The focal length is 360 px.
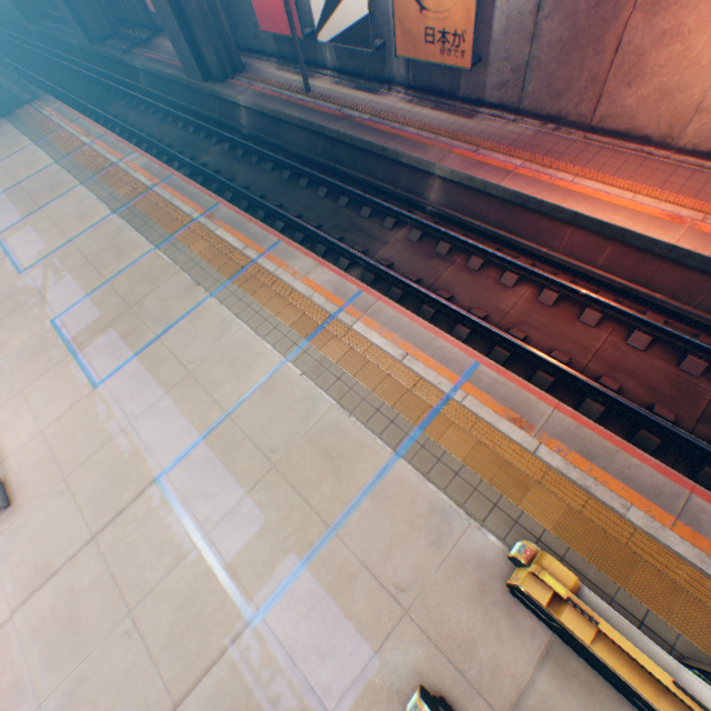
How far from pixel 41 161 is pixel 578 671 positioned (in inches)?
873

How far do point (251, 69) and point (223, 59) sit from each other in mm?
1334

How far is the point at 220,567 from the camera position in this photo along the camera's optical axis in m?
5.61

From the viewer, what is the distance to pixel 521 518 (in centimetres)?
527

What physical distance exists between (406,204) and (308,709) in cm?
1194

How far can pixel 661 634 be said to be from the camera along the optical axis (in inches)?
173

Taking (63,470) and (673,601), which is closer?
(673,601)

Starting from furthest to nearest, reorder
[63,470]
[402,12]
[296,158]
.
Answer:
[296,158] > [402,12] > [63,470]

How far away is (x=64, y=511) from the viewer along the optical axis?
21.5 feet

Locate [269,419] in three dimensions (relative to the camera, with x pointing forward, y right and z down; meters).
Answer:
(6.80, -1.65, 1.22)

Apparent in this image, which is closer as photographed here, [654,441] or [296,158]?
[654,441]

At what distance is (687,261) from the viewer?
24.0 ft

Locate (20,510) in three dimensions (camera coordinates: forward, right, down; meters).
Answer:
(6.71, -6.33, 2.93)

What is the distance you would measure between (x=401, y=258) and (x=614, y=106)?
20.1 feet

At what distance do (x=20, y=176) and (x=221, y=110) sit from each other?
8.56 metres

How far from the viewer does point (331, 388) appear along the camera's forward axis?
6.94m

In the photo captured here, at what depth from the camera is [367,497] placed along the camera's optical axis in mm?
5770

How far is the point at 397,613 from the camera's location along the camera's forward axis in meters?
4.92

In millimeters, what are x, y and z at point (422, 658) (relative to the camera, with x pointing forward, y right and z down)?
(4633, 876, 3945)

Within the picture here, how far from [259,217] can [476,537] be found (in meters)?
11.3

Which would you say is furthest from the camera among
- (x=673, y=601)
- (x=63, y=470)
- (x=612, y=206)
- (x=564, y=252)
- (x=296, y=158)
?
(x=296, y=158)

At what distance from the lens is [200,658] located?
5.05m

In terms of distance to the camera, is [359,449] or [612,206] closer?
[359,449]
